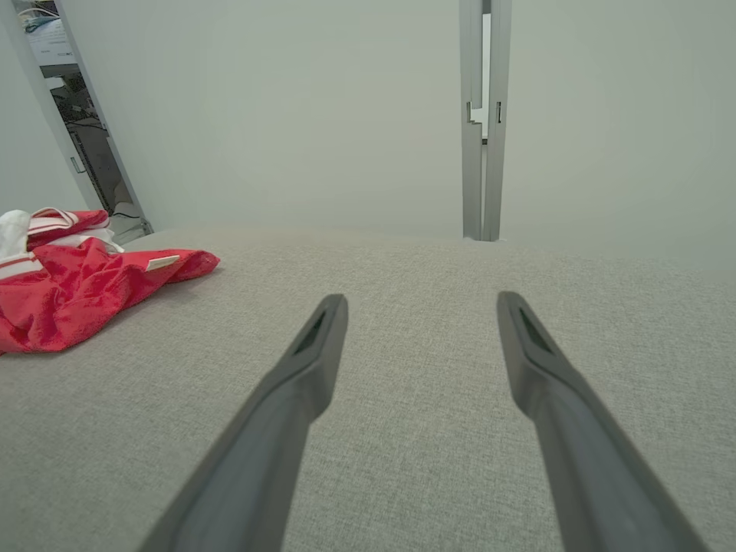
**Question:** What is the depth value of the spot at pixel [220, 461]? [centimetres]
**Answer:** Approx. 6 centimetres

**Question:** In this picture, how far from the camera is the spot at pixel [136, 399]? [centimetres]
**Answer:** Approx. 30 centimetres

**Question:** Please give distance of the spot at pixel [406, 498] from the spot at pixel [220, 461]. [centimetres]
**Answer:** Approx. 17 centimetres

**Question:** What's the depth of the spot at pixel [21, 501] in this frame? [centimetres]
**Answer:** Approx. 25 centimetres

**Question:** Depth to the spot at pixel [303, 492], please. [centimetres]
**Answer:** Approx. 21 centimetres

